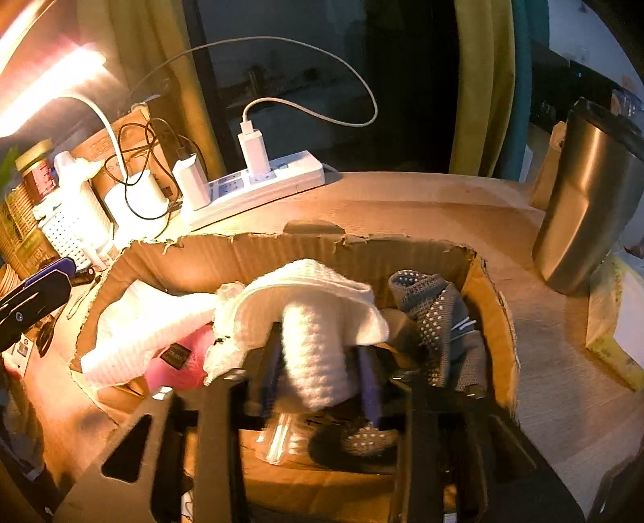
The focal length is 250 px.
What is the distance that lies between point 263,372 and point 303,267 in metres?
0.05

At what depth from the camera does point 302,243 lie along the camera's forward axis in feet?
0.45

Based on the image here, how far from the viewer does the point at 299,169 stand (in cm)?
29.5

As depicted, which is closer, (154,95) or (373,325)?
(373,325)

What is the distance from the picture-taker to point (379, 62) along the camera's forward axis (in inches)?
19.75

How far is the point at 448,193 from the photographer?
264mm

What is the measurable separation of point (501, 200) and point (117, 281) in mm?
417

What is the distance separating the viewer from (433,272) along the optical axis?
0.13m

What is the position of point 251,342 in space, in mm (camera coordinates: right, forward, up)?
(-34, 119, -40)

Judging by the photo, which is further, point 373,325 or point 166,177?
point 166,177

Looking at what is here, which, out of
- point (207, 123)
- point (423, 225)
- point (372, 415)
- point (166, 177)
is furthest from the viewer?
point (207, 123)

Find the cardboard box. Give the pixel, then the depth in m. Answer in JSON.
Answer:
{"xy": [306, 250], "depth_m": 0.141}

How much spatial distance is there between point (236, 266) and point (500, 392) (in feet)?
0.55

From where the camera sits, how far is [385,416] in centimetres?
6.1

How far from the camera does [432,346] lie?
9.5 cm

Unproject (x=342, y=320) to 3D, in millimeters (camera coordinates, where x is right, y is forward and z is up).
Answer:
(10, 102, -24)

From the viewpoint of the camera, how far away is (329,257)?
0.463ft

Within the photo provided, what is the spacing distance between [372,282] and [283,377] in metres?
0.08
